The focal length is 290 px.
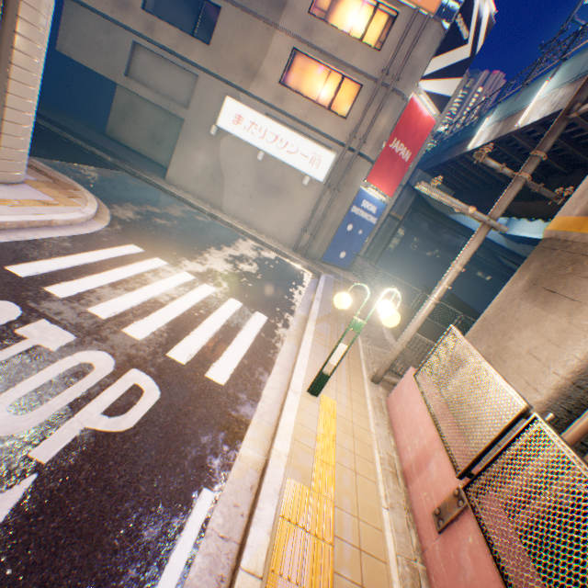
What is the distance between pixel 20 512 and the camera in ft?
7.97

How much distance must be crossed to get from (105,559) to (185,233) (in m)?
9.59

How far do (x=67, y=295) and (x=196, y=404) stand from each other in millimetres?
2956

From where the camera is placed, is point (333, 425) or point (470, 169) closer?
point (333, 425)

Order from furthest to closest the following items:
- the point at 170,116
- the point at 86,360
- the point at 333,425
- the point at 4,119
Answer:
the point at 170,116
the point at 4,119
the point at 333,425
the point at 86,360

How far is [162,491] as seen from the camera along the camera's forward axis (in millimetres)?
3055

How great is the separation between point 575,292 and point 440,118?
565 inches

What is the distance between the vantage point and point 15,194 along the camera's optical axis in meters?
6.70

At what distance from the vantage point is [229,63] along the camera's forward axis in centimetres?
1426

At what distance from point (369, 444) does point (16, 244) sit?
7324 millimetres

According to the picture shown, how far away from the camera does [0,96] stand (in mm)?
6070

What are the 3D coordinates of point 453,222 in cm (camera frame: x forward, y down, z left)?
(2878, -697, -1560)

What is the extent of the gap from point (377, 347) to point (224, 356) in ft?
16.3

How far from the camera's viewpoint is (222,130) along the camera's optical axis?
48.9 ft

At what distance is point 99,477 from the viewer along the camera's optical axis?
2.90m

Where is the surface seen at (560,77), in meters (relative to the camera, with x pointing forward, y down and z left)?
(11.14, -8.20, -10.11)

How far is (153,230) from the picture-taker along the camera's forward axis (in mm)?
9469

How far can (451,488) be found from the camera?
3.62m

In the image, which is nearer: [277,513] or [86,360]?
[277,513]

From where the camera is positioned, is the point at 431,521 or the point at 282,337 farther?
the point at 282,337

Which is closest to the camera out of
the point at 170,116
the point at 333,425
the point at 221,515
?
the point at 221,515

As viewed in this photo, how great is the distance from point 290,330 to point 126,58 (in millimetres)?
16927

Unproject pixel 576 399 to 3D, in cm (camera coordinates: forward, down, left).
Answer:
(471, 169, -453)
